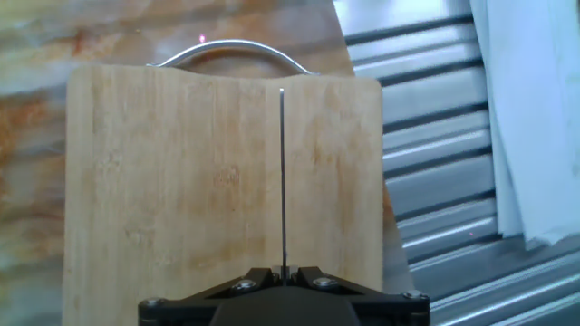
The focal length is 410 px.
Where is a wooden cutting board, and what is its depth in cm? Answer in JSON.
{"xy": [174, 215], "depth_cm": 29.4}
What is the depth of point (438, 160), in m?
0.372
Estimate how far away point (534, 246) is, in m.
0.396
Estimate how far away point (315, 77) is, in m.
0.321
